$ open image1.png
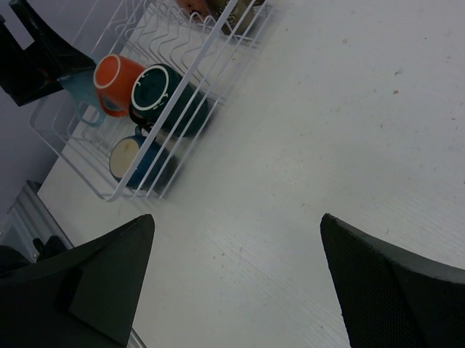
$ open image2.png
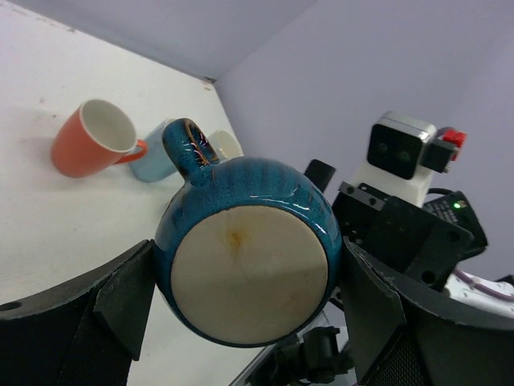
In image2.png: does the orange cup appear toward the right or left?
left
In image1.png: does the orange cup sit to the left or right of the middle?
left
